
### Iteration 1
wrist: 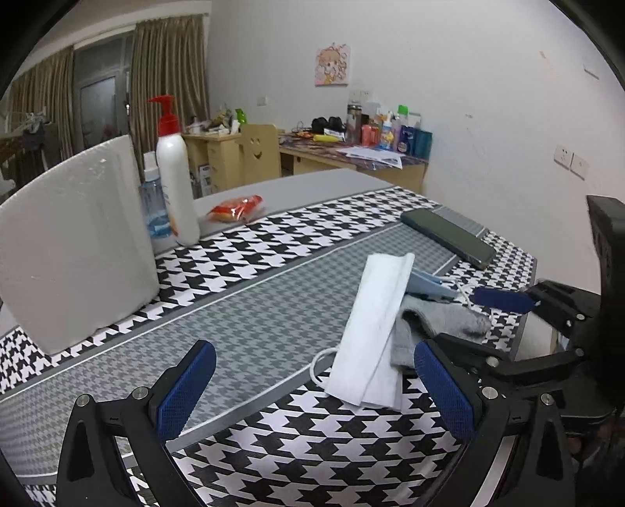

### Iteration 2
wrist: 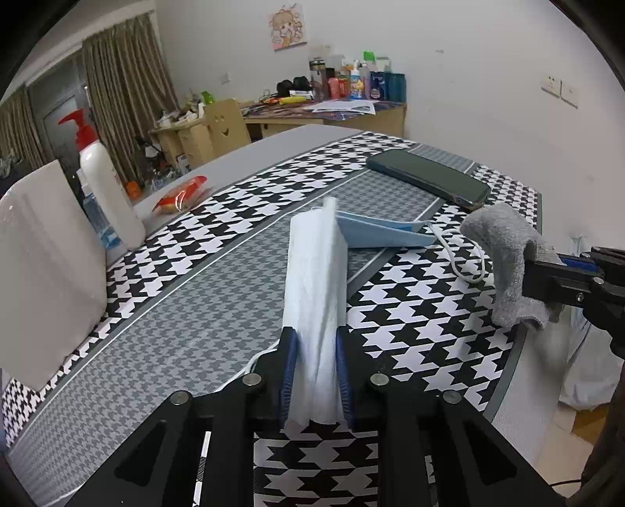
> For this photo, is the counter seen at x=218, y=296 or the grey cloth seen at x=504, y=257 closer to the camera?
grey cloth
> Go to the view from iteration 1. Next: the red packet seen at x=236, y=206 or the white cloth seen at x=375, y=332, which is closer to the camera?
white cloth
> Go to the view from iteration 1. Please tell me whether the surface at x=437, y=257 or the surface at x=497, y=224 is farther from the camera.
surface at x=497, y=224
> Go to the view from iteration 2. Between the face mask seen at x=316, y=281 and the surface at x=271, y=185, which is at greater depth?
surface at x=271, y=185
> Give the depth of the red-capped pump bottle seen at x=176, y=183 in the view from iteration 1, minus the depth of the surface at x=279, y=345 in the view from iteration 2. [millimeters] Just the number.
135
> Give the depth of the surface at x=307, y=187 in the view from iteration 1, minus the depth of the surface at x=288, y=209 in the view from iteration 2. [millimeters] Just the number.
232
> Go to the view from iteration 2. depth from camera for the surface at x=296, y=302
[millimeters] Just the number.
121
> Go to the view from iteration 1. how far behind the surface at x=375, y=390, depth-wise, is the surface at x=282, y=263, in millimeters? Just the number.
134
